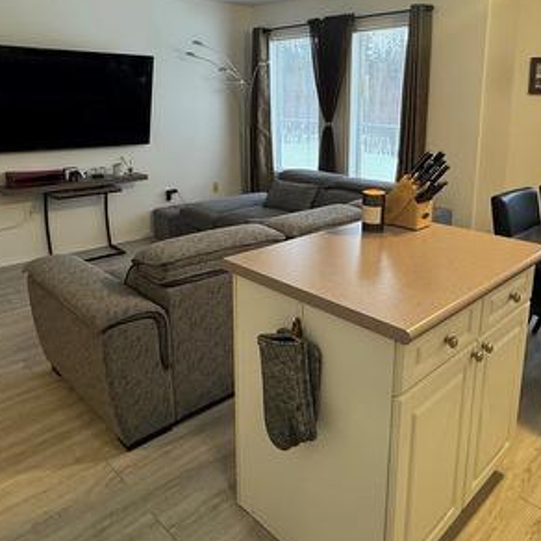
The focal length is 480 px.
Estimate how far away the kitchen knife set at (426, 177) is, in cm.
198.6
